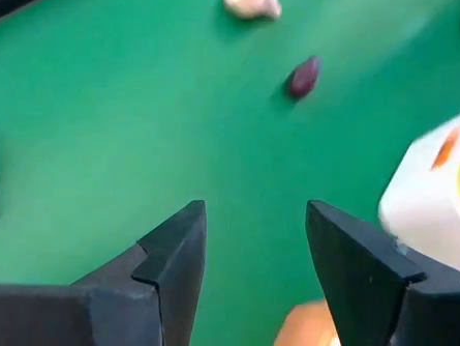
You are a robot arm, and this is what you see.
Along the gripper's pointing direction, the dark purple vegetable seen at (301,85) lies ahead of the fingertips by 21 centimeters.
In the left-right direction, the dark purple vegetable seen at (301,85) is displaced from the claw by 6 centimeters to the right.
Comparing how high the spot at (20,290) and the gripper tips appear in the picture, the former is lower.
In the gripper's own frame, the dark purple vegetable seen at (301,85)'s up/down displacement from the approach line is 2 centimeters up.
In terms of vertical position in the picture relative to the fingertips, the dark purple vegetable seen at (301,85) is further up.
